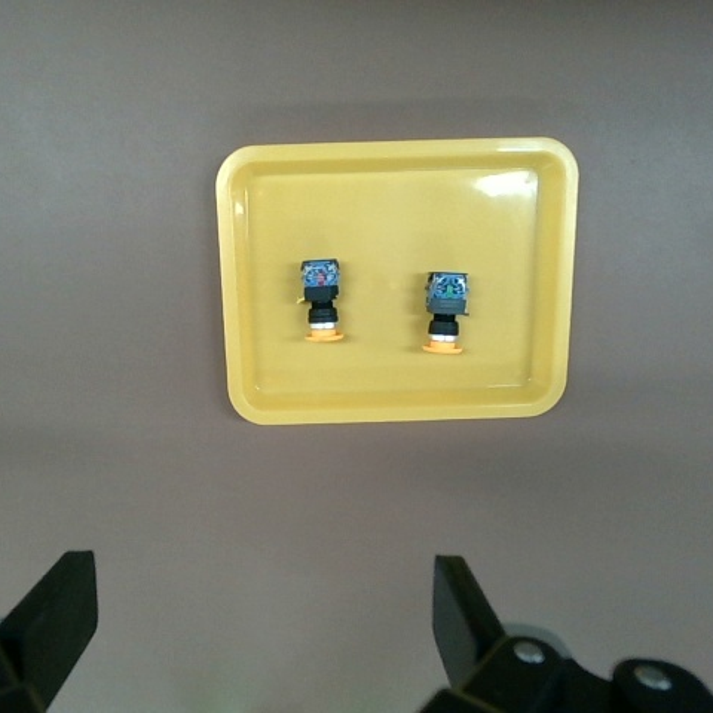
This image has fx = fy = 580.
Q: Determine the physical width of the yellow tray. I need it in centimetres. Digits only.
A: 33.6
